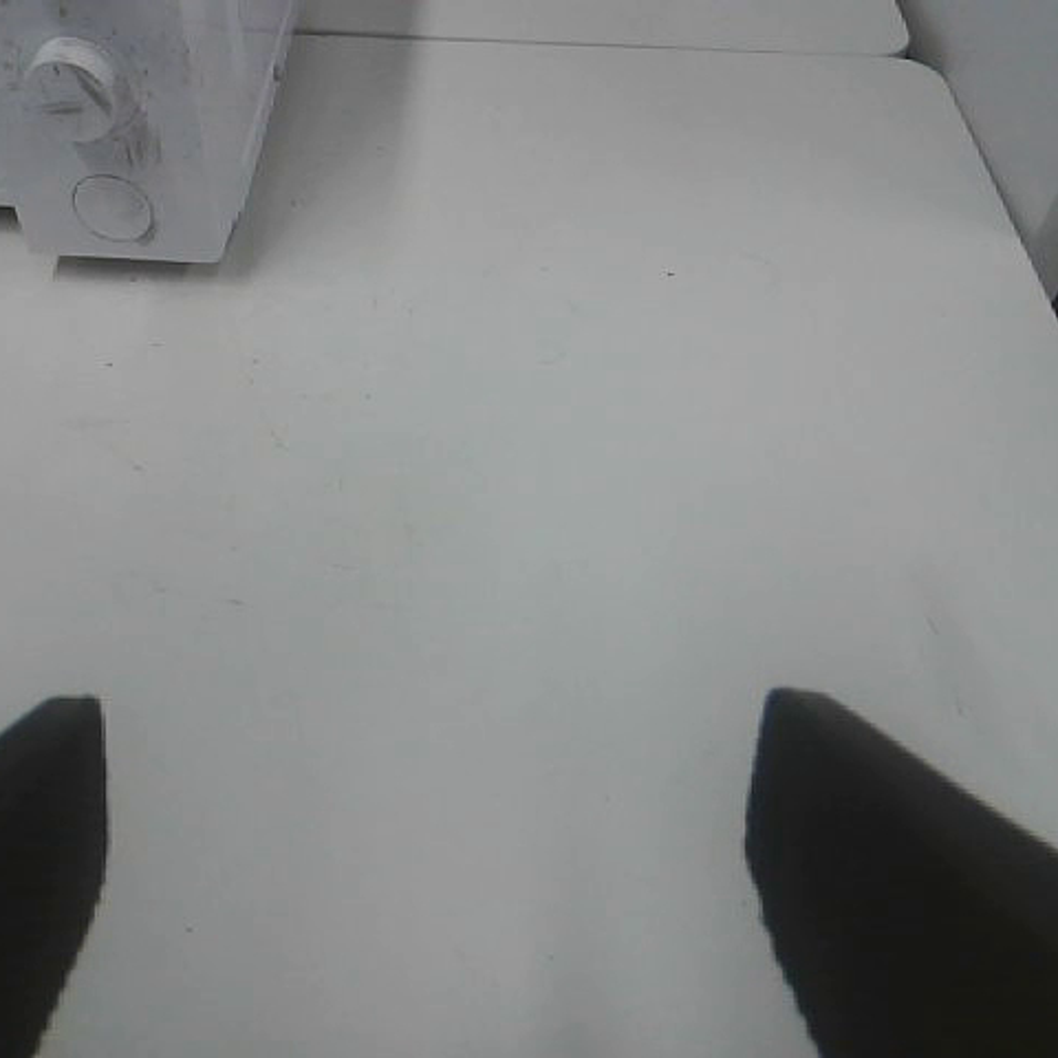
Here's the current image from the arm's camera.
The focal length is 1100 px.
The real width of the round button at (113,208) is roughly 3.4 centimeters.
